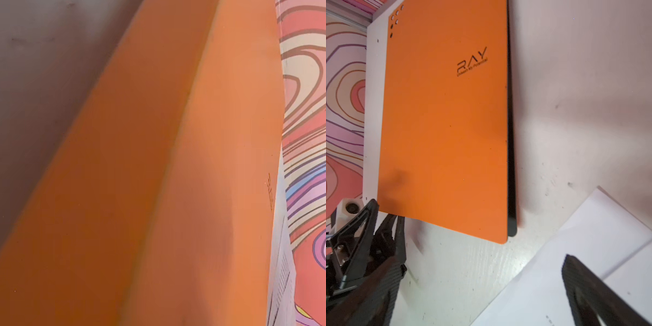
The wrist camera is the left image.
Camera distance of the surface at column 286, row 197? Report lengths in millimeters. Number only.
476
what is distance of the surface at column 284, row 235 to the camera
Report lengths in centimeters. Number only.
43.9
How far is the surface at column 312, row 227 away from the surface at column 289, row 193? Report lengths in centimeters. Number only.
7.9
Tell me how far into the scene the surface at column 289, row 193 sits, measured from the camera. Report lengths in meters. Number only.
0.470
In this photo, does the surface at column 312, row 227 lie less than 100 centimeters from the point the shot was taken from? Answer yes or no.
yes
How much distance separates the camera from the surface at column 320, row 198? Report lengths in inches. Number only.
17.8
